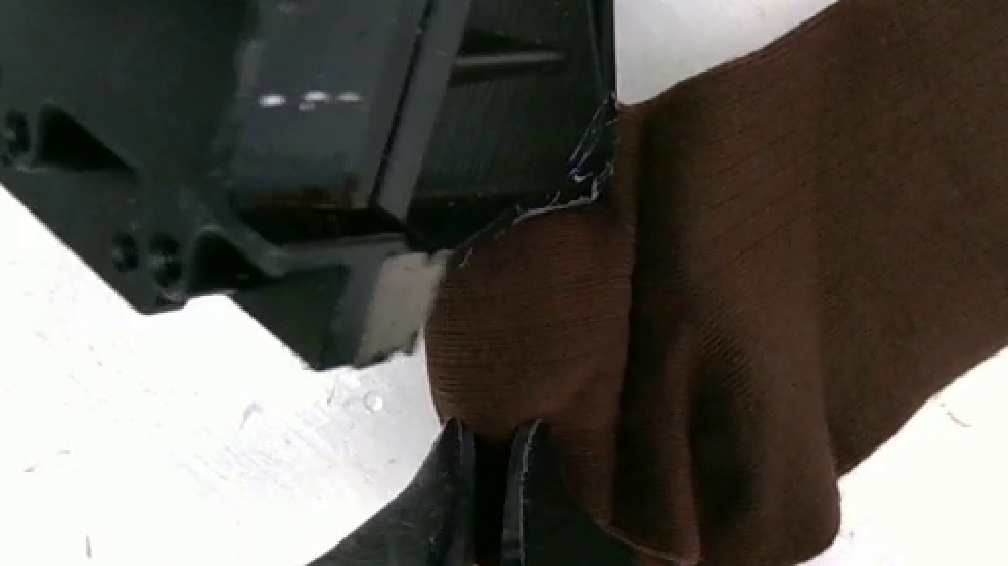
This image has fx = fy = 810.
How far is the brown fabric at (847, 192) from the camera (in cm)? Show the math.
True span ≈ 7.7 cm
Opposite edges: (742, 61), (981, 359)
Span in pixels = √((981 − 742)² + (359 − 61)²) = 382 px
Distance from the camera = focal length × true span ÷ span in pixels = 810 × 7.7 ÷ 382 = 16.3 cm
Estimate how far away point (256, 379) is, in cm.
16.3
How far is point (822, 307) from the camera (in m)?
0.155
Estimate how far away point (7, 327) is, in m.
0.162
